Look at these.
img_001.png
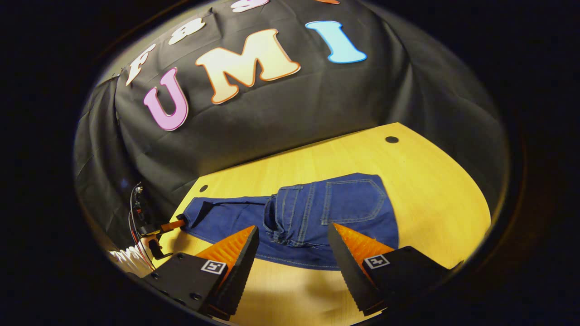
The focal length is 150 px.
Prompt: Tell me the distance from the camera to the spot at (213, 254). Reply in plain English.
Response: Estimated at 81 mm.

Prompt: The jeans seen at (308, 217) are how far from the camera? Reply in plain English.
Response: It's about 274 mm away.

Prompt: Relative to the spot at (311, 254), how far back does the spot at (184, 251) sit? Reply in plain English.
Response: Approximately 66 mm.

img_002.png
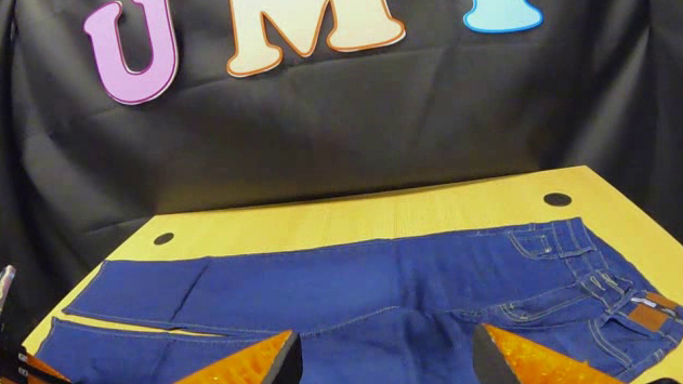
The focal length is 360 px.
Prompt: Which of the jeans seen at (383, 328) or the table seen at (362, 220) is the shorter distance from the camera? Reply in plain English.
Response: Should be the jeans.

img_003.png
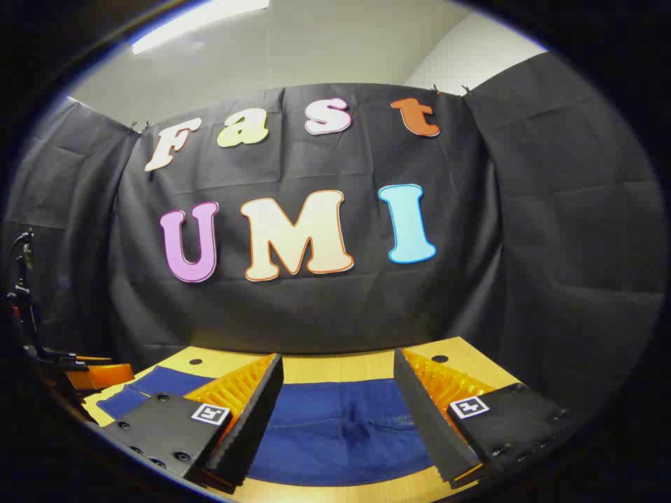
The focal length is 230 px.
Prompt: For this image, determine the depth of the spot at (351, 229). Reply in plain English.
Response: Looks like 748 mm.

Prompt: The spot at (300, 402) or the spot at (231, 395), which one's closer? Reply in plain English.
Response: the spot at (231, 395)

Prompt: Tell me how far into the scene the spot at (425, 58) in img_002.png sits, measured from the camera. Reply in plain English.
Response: 621 mm.

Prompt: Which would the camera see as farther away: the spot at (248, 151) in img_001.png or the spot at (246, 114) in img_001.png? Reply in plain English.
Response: The spot at (248, 151) in img_001.png is further away.

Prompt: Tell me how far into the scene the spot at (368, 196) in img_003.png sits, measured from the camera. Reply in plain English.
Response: The camera is 756 mm from the spot at (368, 196) in img_003.png.

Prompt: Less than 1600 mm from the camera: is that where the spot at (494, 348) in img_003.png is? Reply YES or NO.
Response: YES

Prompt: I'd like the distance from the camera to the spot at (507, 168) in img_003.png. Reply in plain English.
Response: Maybe 670 mm.

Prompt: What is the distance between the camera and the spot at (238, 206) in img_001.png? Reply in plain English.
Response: I'd say 404 mm.

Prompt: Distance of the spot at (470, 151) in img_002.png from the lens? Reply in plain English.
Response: It's about 687 mm away.

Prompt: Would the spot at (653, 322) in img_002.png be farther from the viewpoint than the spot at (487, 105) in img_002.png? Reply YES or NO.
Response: NO

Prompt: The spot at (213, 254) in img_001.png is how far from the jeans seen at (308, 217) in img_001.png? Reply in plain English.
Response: Around 218 mm.

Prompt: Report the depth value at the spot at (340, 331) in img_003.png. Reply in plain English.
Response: Somewhere near 722 mm.

